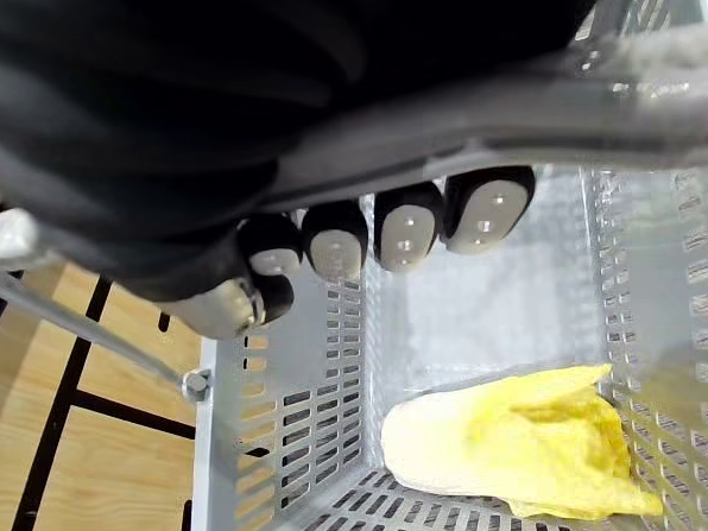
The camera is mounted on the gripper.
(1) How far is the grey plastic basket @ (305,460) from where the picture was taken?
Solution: 26.5 cm.
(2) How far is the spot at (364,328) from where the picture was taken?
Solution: 35.7 cm.
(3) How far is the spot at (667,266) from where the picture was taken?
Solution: 17.4 cm.
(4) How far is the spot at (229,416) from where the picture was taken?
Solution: 20.6 cm.
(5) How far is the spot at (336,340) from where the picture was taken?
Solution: 31.3 cm.
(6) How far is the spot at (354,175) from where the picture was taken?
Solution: 6.9 cm.
